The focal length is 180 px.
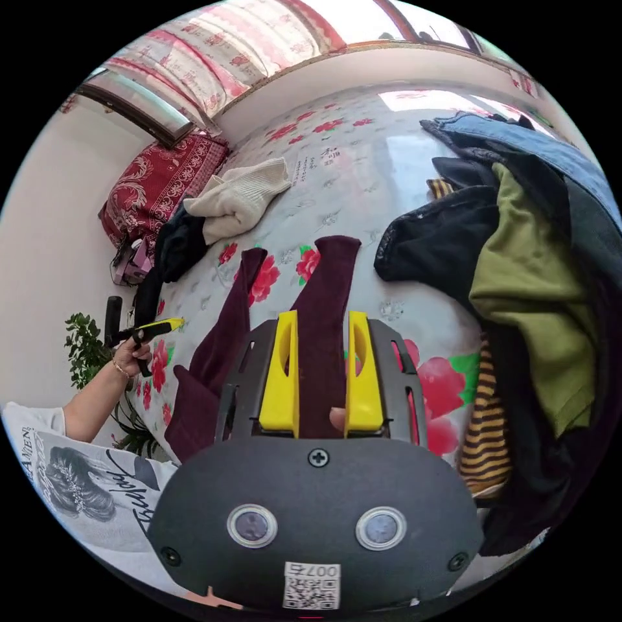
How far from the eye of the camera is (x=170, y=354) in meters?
0.510

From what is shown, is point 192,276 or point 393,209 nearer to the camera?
point 393,209

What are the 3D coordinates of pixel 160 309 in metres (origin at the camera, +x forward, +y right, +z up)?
(0.664, -0.689, 0.039)

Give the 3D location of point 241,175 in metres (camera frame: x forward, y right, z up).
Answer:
(0.392, -0.191, 0.392)

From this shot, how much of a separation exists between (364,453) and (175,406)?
1.787 feet

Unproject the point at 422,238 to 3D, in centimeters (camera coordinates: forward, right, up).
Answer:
(22.6, 16.6, 11.8)

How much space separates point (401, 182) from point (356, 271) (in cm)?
24.0

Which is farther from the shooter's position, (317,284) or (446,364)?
(317,284)

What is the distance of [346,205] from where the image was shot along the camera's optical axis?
339 millimetres

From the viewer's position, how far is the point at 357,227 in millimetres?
309

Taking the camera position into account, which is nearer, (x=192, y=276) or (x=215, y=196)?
(x=215, y=196)

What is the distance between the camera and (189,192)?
0.842 metres

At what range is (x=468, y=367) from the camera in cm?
17.3

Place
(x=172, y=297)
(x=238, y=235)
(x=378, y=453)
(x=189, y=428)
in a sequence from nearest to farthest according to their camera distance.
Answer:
(x=378, y=453), (x=189, y=428), (x=238, y=235), (x=172, y=297)

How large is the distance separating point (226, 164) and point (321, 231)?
1288 millimetres

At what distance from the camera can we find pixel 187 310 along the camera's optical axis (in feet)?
1.700

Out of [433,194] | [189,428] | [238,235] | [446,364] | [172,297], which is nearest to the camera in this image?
[446,364]

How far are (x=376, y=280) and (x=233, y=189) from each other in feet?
1.405

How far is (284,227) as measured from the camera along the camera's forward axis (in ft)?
1.322

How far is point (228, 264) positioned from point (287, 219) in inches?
8.18

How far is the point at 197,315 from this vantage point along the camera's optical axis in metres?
0.475

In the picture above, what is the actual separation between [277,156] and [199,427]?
3.237 feet

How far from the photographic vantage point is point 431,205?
0.235 metres
